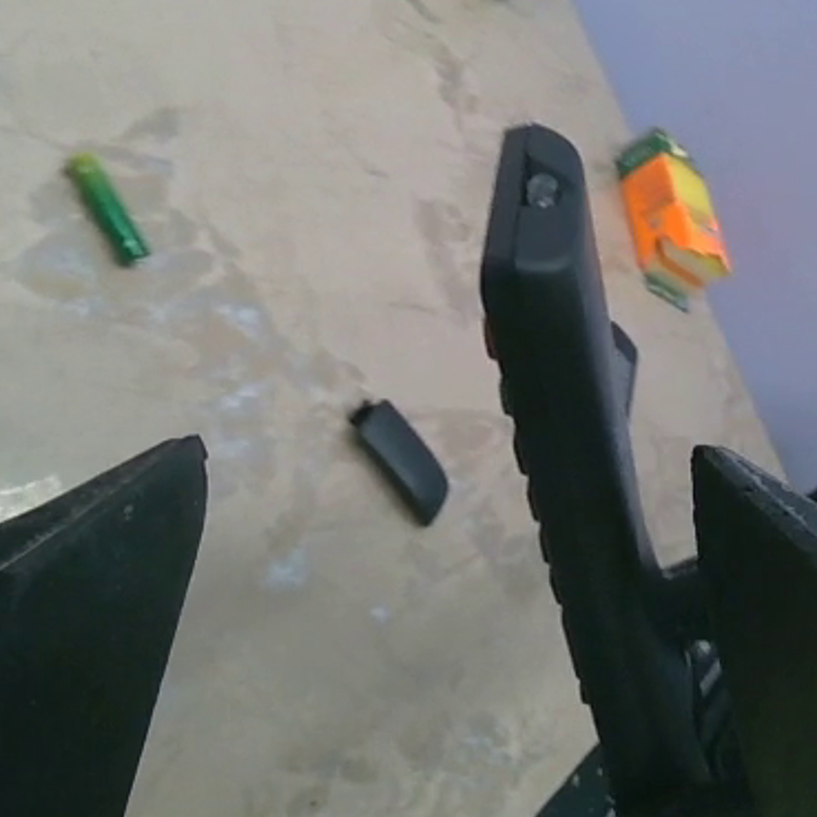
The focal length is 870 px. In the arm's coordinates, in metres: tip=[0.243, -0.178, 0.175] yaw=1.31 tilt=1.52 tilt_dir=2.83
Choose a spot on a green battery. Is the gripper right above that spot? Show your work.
Green battery: pixel (102, 200)
Spot straight below the gripper: (444, 461)
Offset right in the picture ≈ -0.025 m
Offset up in the picture ≈ 0.155 m
Picture right, in the arm's axes = (cos(yaw), sin(yaw)) = (cos(1.31), sin(1.31)) = (0.258, 0.966)
Picture up, in the arm's axes = (-sin(yaw), cos(yaw)) = (-0.966, 0.258)
Move = offset right · picture right + offset up · picture up = -0.025 · (0.258, 0.966) + 0.155 · (-0.966, 0.258) = (-0.156, 0.016) m
Target = tip + move = (0.243, -0.178) + (-0.156, 0.016) = (0.087, -0.162) m
Length of the move = √((-0.156)² + 0.016²) = 0.157 m
Lined up (within 0.02 m)? 0.157 ≥ 0.02, so no
